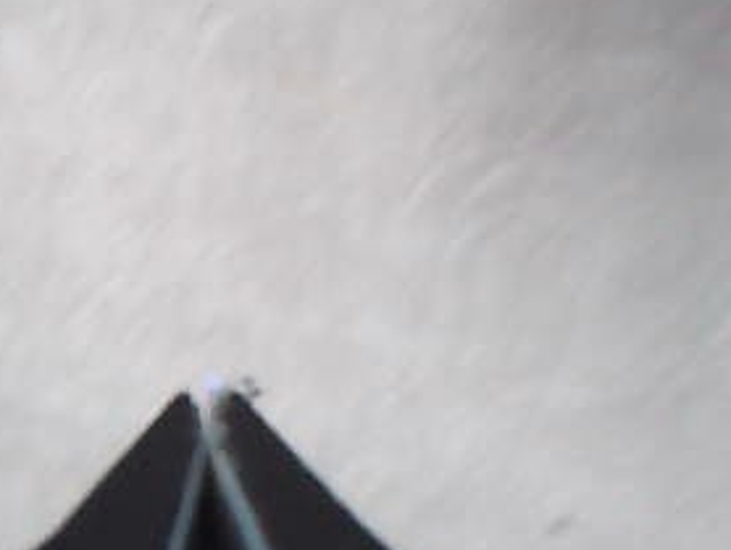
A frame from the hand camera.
camera to the point at (x=98, y=9) longer than camera to the point at (x=177, y=517)?
A: Yes B: No
-> A
Tell me how far into the scene the point at (x=203, y=382) sits, measured from the camera.
A: 205 mm B: 321 mm
-> B
Tell me how far into the scene the point at (x=366, y=372) sits, measured from the camera.
A: 88 mm B: 630 mm C: 327 mm D: 169 mm
-> C
How far from the camera would you say the point at (x=48, y=493) is?
A: 187 mm B: 315 mm
-> B
Depth of the point at (x=600, y=43) from the viewer?
A: 337 mm B: 193 mm
-> A
Distance, the point at (x=203, y=382) to the point at (x=98, y=9)?
A: 57 mm B: 108 mm
-> B
Is the separation between the point at (x=669, y=290) and the camera under 500 mm?
A: No B: Yes
-> B
